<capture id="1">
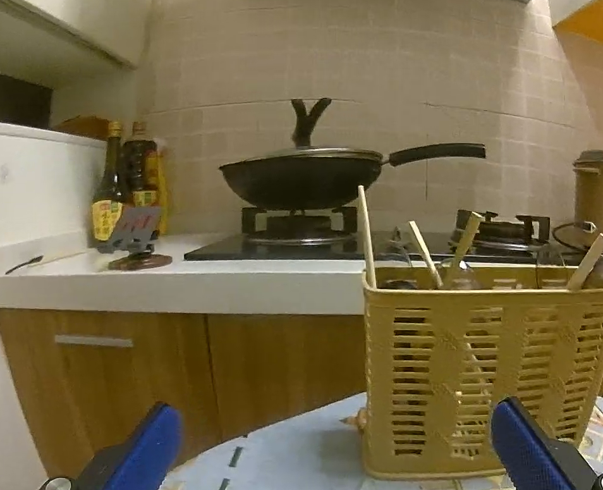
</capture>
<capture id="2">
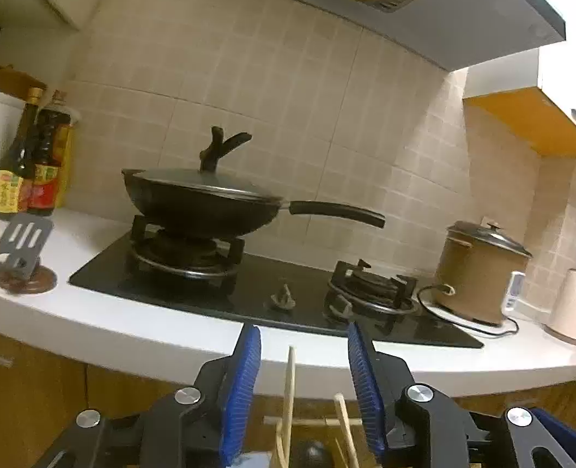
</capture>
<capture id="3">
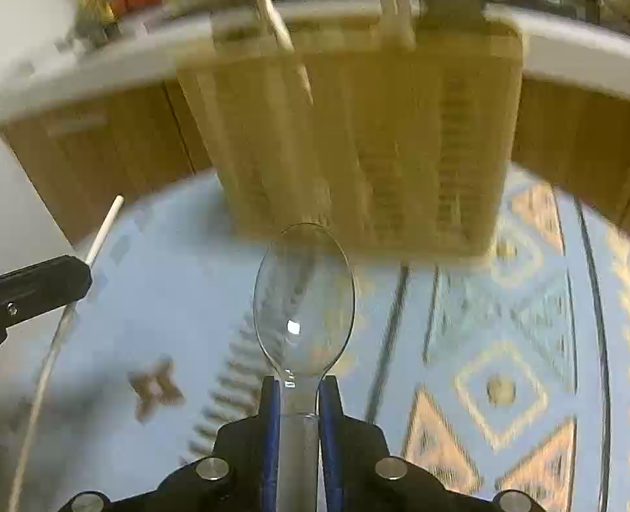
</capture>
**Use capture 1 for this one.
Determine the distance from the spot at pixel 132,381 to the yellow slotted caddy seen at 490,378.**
roughly 46.0 cm

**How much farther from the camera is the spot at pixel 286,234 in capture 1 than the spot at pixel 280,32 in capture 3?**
48.8 cm

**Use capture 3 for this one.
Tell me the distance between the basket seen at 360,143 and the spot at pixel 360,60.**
roughly 4.8 cm

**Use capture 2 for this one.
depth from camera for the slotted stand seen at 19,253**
roughly 29.7 cm

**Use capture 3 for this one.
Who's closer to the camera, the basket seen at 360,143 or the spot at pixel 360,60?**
the spot at pixel 360,60

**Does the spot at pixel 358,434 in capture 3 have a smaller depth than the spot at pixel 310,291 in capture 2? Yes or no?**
yes

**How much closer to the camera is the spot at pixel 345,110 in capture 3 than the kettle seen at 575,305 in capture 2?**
57.6 cm

